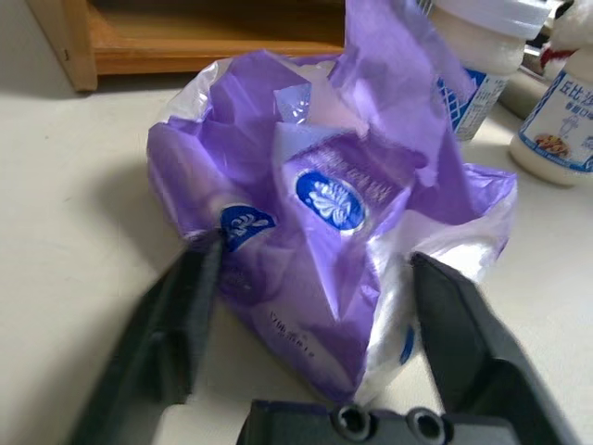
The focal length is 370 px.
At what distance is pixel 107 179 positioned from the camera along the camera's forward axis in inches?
6.25

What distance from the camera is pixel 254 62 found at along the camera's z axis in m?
0.134

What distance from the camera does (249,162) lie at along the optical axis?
4.75 inches

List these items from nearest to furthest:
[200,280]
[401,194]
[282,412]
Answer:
[282,412]
[200,280]
[401,194]

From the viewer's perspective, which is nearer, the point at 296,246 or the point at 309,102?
the point at 296,246

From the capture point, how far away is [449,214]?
11.9cm

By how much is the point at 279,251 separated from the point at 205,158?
0.046m

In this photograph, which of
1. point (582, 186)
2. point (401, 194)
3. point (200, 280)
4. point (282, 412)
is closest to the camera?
point (282, 412)

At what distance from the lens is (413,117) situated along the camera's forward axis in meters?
0.122

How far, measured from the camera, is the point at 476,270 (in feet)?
0.384

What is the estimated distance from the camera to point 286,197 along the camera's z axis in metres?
0.100

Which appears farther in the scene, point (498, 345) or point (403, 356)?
point (403, 356)

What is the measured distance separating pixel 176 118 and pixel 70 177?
6.3 centimetres

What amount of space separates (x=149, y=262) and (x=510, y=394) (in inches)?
4.57

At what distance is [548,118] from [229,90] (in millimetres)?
239

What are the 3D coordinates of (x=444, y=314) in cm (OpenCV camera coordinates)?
(3.6, 2.2, 8.9)

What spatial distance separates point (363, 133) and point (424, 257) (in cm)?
4.6

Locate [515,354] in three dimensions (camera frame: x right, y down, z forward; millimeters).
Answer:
(44, 26, 72)

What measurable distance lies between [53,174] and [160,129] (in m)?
0.065

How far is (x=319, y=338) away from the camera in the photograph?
94mm

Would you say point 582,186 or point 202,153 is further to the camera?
point 582,186

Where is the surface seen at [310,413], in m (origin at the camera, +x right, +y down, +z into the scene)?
(0.002, 0.032, 0.061)

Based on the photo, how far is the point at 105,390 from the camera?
6.0 centimetres
